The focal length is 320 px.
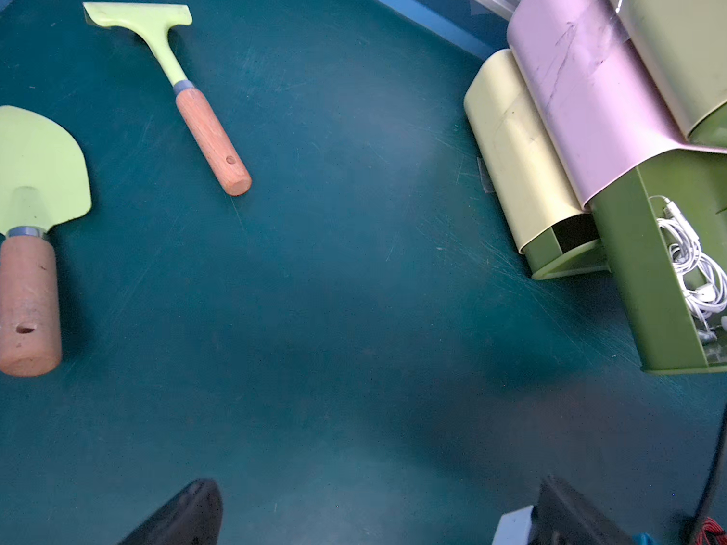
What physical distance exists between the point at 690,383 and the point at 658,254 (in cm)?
23.5

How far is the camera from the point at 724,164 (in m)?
0.300

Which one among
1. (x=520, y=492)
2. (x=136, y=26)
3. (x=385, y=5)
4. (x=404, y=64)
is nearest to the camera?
(x=520, y=492)

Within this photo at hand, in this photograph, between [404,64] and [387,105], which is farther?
[404,64]

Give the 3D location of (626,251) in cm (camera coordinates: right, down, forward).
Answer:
(20.0, -1.5, 23.4)

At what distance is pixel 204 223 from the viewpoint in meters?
0.255

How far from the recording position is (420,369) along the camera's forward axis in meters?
0.257

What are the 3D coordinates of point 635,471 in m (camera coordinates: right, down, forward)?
(0.252, 0.172, 0.275)

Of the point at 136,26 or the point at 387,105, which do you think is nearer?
the point at 136,26

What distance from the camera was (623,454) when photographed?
0.912 feet

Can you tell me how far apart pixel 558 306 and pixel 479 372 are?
0.123 metres

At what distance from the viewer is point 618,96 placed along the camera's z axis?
229 millimetres

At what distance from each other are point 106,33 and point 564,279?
47.8 cm

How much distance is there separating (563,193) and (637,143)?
0.064 metres

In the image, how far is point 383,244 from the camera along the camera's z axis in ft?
0.958

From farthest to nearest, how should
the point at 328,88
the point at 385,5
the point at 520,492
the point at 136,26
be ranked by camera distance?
1. the point at 385,5
2. the point at 328,88
3. the point at 136,26
4. the point at 520,492

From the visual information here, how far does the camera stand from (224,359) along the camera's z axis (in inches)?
8.79

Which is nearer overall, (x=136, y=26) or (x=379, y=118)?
(x=136, y=26)

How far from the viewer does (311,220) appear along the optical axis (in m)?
0.281

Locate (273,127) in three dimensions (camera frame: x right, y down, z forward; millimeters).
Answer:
(-82, -124, 308)

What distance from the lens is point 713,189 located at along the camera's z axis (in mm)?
308

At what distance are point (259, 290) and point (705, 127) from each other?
0.312m

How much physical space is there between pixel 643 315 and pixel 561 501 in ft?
0.727
